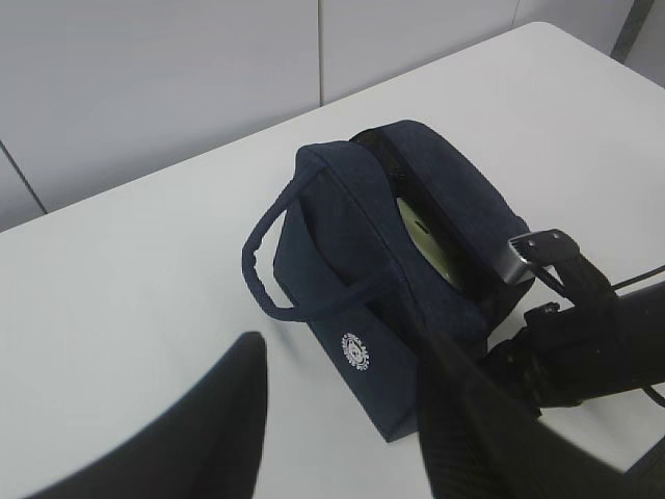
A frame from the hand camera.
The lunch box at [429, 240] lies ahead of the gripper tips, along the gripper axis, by 270 mm.
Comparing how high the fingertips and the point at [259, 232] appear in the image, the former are lower.
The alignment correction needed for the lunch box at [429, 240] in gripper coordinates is 72 mm to the right and 77 mm down.
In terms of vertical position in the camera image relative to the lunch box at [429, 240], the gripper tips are further down.
